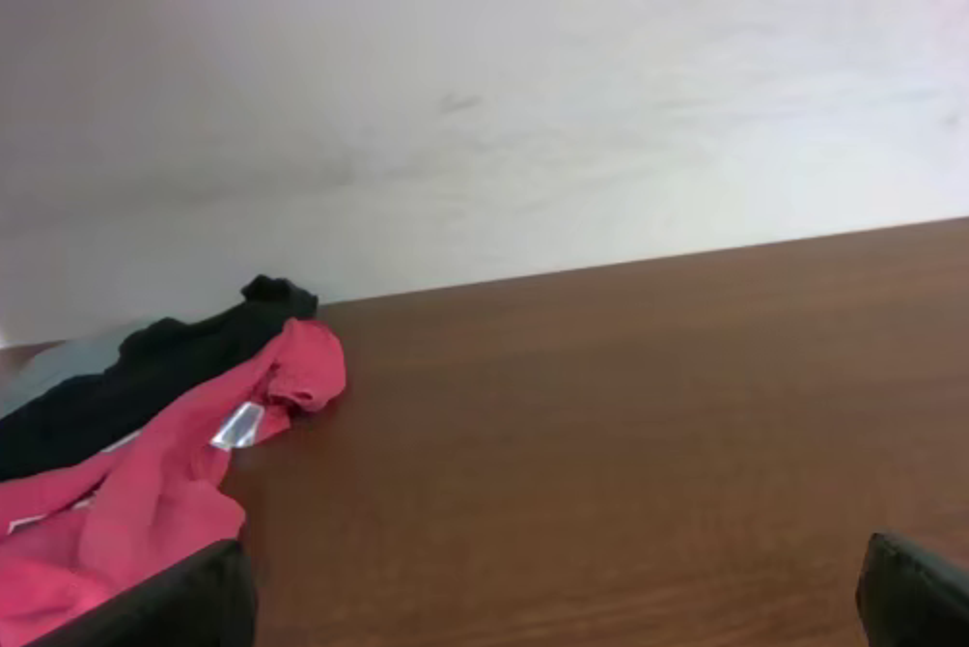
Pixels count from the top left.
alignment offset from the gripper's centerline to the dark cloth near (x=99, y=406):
Left: 307 millimeters, then down: 144 millimeters
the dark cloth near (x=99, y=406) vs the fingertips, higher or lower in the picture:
Higher
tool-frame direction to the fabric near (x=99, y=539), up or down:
Down
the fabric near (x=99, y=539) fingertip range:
252 millimeters
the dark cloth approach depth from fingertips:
281 millimeters
